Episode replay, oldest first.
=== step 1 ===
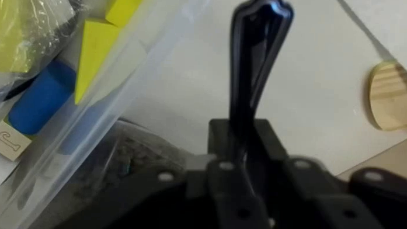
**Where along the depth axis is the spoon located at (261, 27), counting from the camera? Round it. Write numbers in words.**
Fourteen centimetres

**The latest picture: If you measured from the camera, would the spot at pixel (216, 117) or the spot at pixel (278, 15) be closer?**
The spot at pixel (278, 15)

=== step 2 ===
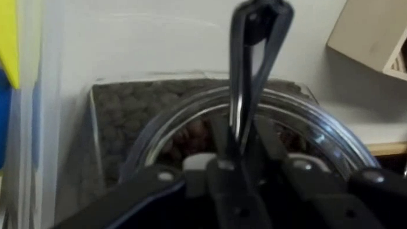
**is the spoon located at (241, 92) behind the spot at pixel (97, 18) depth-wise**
No

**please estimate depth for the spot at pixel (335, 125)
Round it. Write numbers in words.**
Twenty-one centimetres

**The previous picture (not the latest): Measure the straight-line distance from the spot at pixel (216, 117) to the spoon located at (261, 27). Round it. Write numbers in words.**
Twenty-three centimetres

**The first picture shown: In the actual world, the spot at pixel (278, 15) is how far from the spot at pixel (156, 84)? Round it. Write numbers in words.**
Twenty-two centimetres

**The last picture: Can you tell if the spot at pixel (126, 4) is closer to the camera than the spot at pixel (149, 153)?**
No

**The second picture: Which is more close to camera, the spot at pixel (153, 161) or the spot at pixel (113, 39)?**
The spot at pixel (153, 161)

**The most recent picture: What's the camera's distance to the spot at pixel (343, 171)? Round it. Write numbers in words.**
Twenty-one centimetres

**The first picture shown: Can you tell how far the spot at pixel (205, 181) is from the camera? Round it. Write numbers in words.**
Thirteen centimetres

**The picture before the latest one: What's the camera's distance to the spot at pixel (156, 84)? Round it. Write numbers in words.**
Thirty-five centimetres

